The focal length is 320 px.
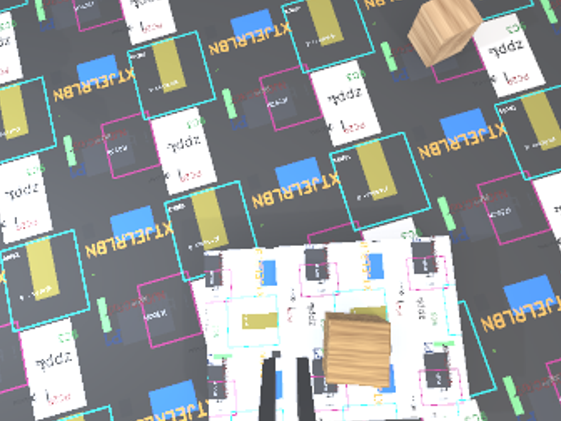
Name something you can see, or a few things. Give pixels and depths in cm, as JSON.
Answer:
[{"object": "book", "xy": [291, 324], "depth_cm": 26.9}, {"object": "cube", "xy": [444, 25], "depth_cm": 30.1}, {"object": "block", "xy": [356, 349], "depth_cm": 22.1}]

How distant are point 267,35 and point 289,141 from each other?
121 millimetres

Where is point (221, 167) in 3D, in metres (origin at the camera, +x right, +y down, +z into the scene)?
(-0.060, -0.043, 0.331)

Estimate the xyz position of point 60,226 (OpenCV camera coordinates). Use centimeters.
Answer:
(-22.3, 1.7, 33.0)

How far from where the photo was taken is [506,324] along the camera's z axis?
11.29 inches

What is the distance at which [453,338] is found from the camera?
259 millimetres

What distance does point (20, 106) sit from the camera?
35.7 cm

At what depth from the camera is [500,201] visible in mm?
308

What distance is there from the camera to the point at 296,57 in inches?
13.73

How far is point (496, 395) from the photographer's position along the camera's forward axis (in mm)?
276

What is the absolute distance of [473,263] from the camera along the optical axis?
29.9 centimetres

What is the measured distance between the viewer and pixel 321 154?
1.075 ft

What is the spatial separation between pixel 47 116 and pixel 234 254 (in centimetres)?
26.0
